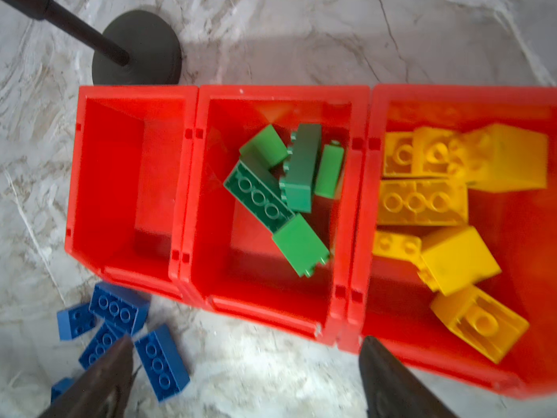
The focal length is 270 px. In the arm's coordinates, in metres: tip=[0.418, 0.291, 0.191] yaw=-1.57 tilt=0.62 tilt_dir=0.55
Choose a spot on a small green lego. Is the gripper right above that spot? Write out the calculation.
Small green lego: pixel (251, 182)
Spot straight below the gripper: (300, 273)
Error right in the picture ≈ -0.040 m
Error up in the picture ≈ 0.071 m
Picture right, in the arm's axes = (cos(yaw), sin(yaw)) = (cos(-1.57), sin(-1.57)) = (0.001, -1.000)
Picture up, in the arm's axes = (-sin(yaw), cos(yaw)) = (1.000, 0.001)
Move = error right × picture right + error up × picture up = -0.040 × (0.001, -1.000) + 0.071 × (1.000, 0.001) = (0.071, 0.040) m
Goal = tip + move = (0.418, 0.291) + (0.071, 0.040) = (0.489, 0.331) m
Length of the move = √(0.071² + 0.040²) = 0.081 m
Lined up (within 0.02 m)? 0.081 ≥ 0.02, so no
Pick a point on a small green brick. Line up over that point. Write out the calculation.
Small green brick: pixel (304, 250)
Spot straight below the gripper: (300, 273)
Error right in the picture ≈ 0.003 m
Error up in the picture ≈ 0.018 m
Picture right, in the arm's axes = (cos(yaw), sin(yaw)) = (cos(-1.57), sin(-1.57)) = (0.001, -1.000)
Picture up, in the arm's axes = (-sin(yaw), cos(yaw)) = (1.000, 0.001)
Move = error right × picture right + error up × picture up = 0.003 × (0.001, -1.000) + 0.018 × (1.000, 0.001) = (0.018, -0.003) m
Goal = tip + move = (0.418, 0.291) + (0.018, -0.003) = (0.436, 0.288) m
Length of the move = √(0.018² + (-0.003)²) = 0.018 m
Lined up to begin with (within 0.02 m)? 0.018 < 0.02, so yes
